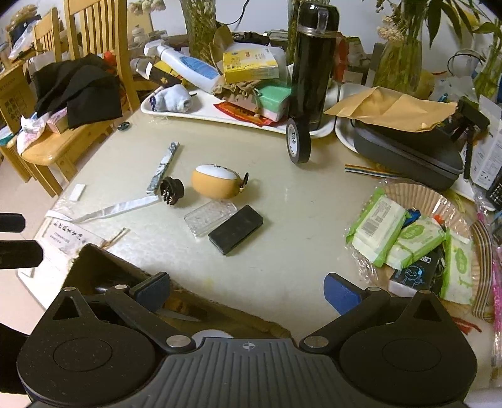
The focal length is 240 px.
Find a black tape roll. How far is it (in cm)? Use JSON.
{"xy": [297, 131], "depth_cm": 31.6}
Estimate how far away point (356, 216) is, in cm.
31.8
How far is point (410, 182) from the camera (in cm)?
30.4
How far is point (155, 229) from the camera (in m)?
0.315
